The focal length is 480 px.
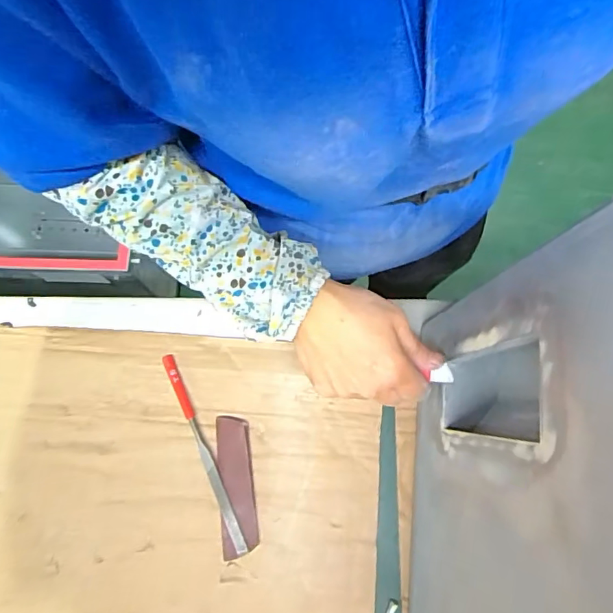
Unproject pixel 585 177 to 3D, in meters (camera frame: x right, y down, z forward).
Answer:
(0.743, -0.344, 1.288)

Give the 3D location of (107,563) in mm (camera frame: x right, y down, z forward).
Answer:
(-166, 214, 403)

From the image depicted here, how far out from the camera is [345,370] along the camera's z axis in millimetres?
331

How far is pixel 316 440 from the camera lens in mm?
433

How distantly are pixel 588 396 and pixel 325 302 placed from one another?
17.7 centimetres

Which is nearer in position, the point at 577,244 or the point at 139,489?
the point at 577,244

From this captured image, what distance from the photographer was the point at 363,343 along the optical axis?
32.3cm

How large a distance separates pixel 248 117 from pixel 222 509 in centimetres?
32.6

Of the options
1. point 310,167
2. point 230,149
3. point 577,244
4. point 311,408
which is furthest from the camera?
point 311,408

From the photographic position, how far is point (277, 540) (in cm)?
41.6

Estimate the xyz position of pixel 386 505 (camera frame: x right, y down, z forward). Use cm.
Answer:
(7.0, 17.4, 42.4)

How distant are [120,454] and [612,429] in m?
0.380

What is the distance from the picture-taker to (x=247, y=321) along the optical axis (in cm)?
34.5

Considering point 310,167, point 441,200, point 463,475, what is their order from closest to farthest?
point 310,167 → point 463,475 → point 441,200

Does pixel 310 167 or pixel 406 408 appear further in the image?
pixel 406 408

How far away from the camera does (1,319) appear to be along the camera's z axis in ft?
1.466

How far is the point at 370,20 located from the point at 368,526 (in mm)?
378

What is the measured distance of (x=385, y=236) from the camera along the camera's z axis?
38.6 centimetres

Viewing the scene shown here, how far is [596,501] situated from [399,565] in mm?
293

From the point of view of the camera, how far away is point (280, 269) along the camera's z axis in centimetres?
31.3

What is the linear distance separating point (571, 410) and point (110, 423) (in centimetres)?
37.4

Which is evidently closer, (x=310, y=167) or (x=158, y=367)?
(x=310, y=167)

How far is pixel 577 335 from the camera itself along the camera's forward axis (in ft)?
0.637
